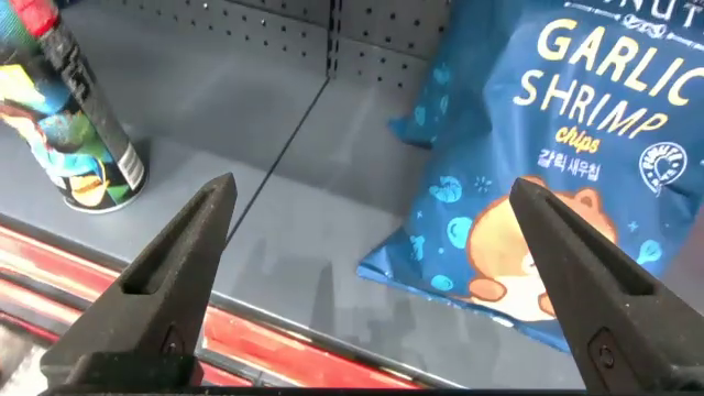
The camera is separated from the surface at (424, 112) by 330 mm.
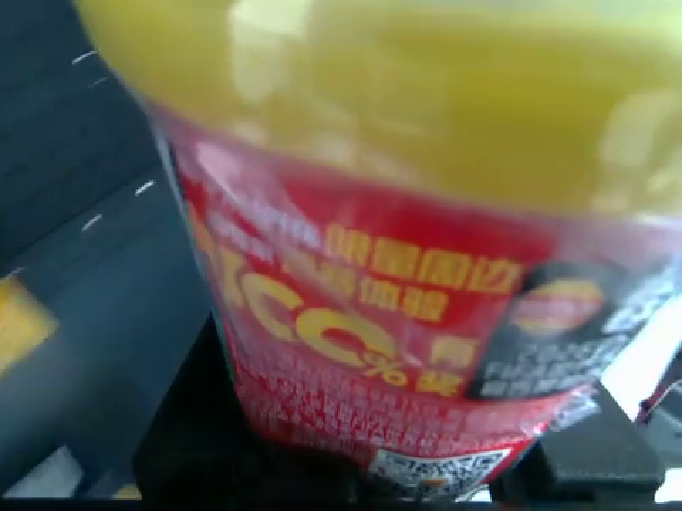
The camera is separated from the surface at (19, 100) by 275 mm.
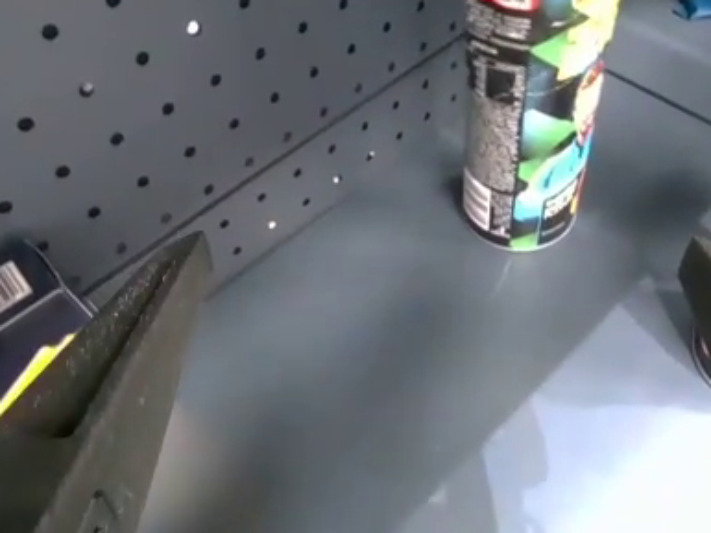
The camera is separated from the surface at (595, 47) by 241 mm.
